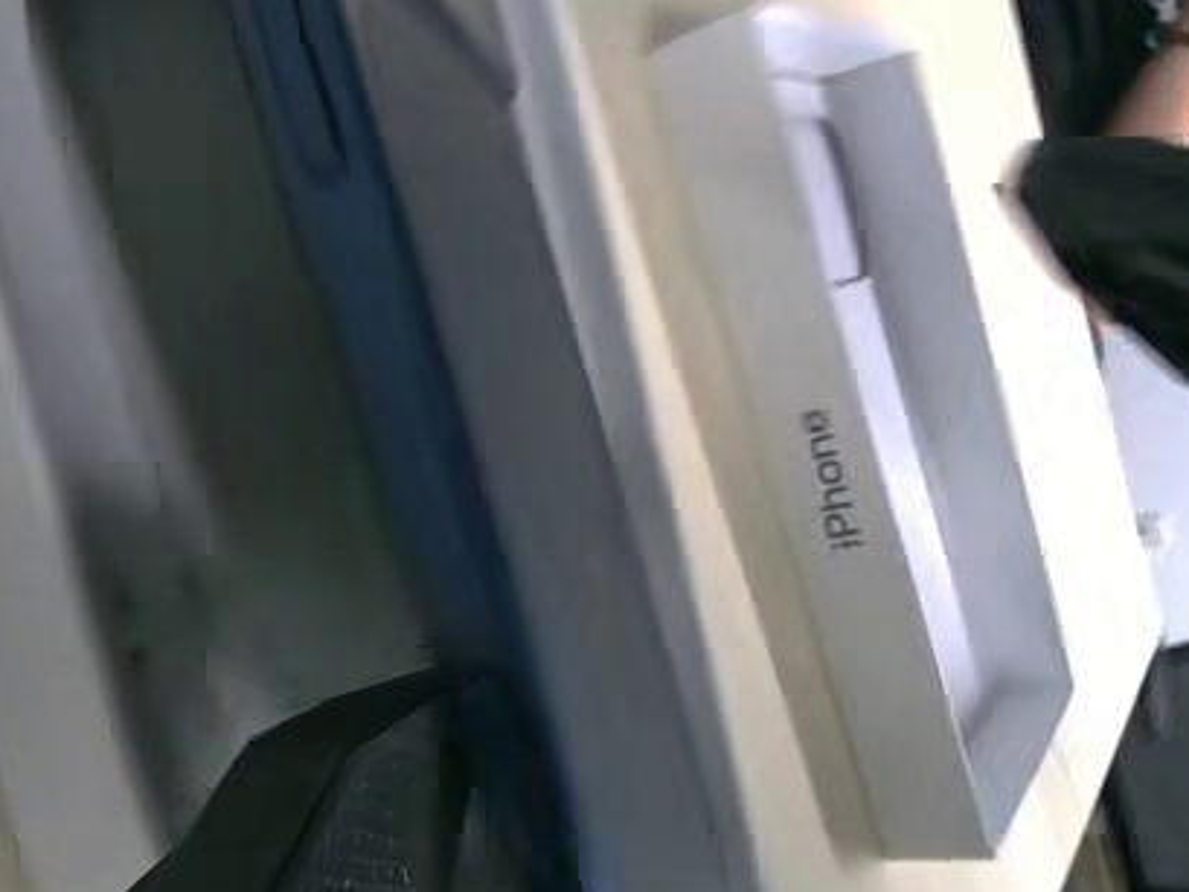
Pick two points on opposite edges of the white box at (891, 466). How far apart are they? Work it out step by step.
Actual span ~ 18.5 cm
Edge pixels: (766, 7), (996, 848)
Apparent span = sqrt((996 - 766)**2 + (848 - 7)**2) = 872 px
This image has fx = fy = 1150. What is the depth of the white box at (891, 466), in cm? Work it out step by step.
Distance from the camera = focal length * actual span / apparent span = 1150 * 18.5 / 872 = 24.4 cm
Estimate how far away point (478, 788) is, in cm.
9.8
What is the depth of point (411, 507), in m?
0.09
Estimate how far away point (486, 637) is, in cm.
9.3
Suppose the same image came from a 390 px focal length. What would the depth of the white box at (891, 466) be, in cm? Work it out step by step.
Distance from the camera = focal length * actual span / apparent span = 390 * 18.5 / 872 = 8.3 cm
